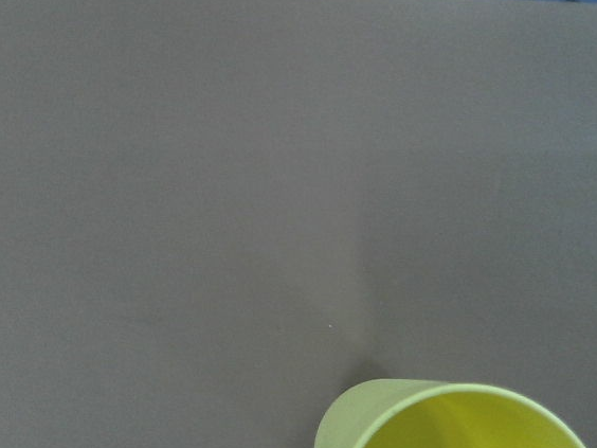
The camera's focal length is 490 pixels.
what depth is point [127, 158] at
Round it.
0.21 metres
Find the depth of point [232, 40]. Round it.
0.22 metres
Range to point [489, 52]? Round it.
0.23 metres
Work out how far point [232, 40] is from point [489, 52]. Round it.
0.12 metres
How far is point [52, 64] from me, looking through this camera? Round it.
0.21 metres
